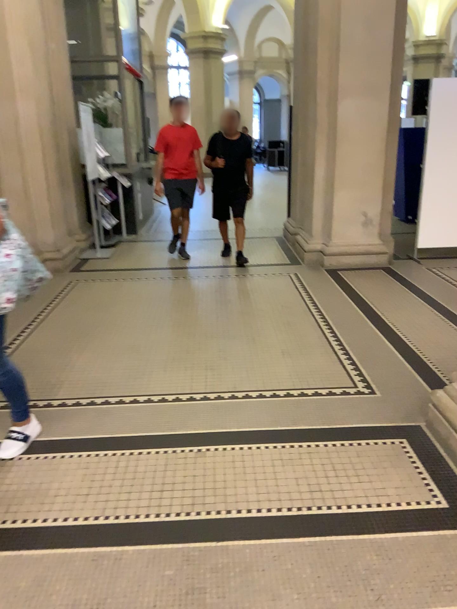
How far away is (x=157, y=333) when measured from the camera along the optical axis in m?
3.86

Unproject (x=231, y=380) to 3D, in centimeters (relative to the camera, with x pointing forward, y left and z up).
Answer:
(310, -2, -51)

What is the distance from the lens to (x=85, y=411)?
2.79m

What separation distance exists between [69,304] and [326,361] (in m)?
2.46

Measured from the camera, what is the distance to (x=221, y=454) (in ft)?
7.81

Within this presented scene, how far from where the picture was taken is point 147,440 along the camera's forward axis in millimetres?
2506

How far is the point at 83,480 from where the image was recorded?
2219mm

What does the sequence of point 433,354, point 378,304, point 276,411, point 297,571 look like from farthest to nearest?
point 378,304, point 433,354, point 276,411, point 297,571

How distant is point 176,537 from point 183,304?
2.74 metres

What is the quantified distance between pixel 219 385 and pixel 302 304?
63.0 inches

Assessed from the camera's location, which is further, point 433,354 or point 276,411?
point 433,354

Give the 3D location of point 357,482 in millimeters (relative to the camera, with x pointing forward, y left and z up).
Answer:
(2156, -550, -786)

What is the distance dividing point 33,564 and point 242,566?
74cm

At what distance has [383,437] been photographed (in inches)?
97.6

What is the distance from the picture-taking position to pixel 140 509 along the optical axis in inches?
80.0

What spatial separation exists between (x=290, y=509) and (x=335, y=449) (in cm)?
47

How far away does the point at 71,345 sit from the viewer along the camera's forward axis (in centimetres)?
368

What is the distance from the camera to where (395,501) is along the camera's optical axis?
6.68 ft

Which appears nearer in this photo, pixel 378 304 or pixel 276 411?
pixel 276 411

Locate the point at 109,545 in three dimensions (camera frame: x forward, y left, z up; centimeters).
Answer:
(186, 43, -90)

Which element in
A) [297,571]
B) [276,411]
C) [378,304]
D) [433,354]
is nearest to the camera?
[297,571]

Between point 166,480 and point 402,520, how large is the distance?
97 cm
